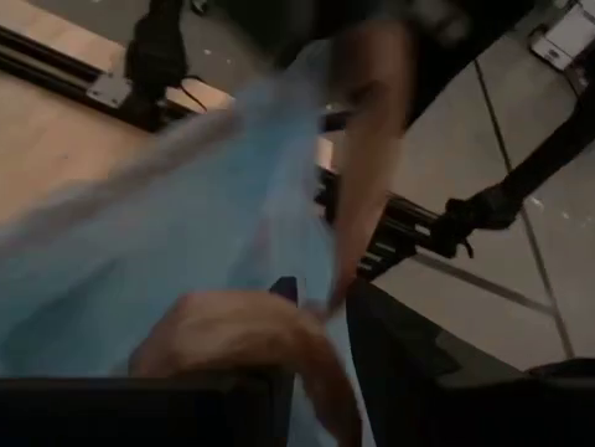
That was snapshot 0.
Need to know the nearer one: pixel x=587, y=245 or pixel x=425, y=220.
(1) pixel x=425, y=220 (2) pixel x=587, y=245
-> (1)
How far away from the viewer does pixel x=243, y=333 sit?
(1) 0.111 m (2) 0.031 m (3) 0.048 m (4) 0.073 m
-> (4)
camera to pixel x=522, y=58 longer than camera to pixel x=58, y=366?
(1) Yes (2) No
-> (1)
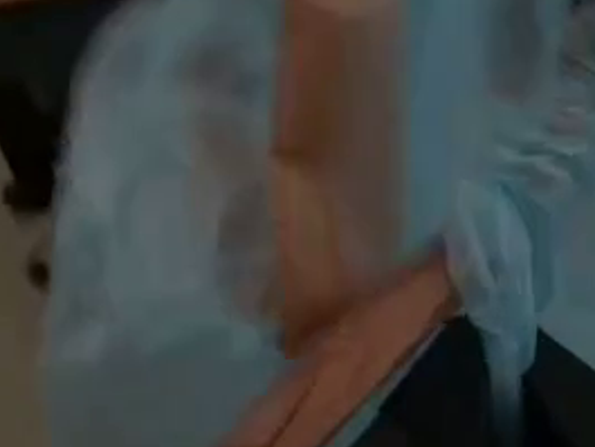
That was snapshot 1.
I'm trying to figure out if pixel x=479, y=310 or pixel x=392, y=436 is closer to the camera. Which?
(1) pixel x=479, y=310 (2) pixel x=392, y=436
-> (2)
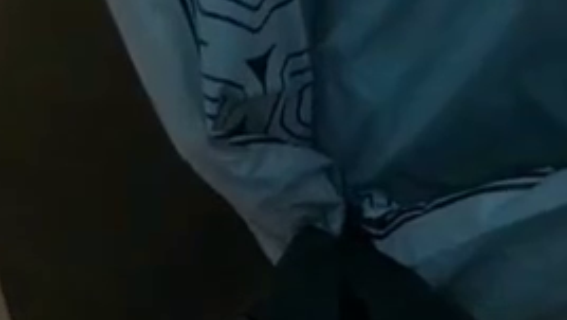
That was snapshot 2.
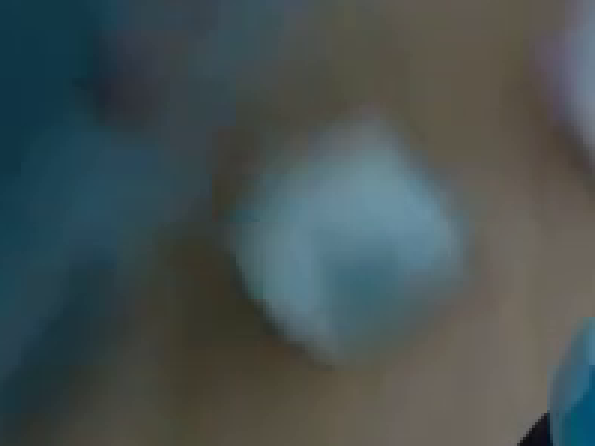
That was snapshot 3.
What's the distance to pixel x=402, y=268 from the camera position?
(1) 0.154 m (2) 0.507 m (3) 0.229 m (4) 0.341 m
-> (3)
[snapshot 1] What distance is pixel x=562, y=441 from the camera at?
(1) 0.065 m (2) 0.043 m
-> (1)
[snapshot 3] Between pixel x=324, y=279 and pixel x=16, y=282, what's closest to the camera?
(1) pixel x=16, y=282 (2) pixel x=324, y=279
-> (1)
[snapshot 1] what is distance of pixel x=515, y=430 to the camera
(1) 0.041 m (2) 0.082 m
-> (2)
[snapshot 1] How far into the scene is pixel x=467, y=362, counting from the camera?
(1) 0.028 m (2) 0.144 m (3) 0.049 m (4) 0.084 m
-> (4)
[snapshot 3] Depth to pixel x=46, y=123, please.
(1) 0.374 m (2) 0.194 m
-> (2)
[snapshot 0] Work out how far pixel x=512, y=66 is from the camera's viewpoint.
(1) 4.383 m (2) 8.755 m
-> (1)
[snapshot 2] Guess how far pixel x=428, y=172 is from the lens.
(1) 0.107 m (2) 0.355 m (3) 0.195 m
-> (1)
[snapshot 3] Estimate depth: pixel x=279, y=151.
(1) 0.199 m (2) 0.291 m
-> (2)
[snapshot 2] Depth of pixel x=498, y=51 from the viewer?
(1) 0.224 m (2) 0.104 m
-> (2)
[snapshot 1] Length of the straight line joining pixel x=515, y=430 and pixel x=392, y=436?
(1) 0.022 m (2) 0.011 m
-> (1)
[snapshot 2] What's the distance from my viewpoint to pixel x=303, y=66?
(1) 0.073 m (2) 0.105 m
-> (2)
